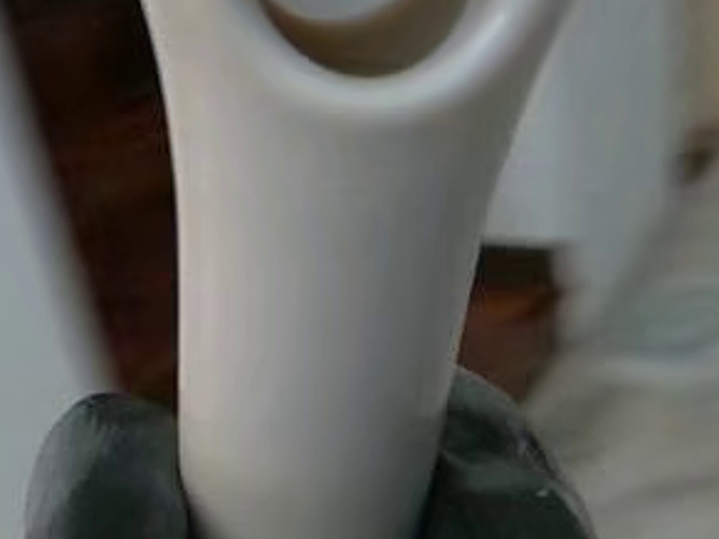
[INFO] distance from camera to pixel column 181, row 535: 72 millimetres
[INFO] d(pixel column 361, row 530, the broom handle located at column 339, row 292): 20 millimetres
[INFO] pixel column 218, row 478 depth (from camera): 73 millimetres
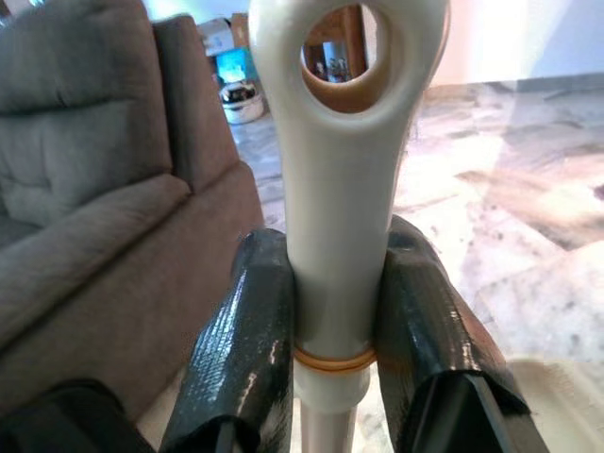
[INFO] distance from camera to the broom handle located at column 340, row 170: 63 millimetres
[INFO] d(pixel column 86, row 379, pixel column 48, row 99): 600 millimetres
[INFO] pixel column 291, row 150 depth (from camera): 64 millimetres
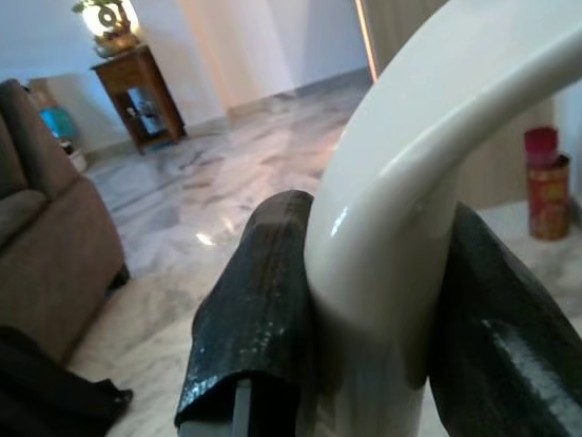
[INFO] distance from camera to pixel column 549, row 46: 67 millimetres
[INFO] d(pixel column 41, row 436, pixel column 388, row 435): 1135 millimetres
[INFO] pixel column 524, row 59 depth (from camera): 69 millimetres
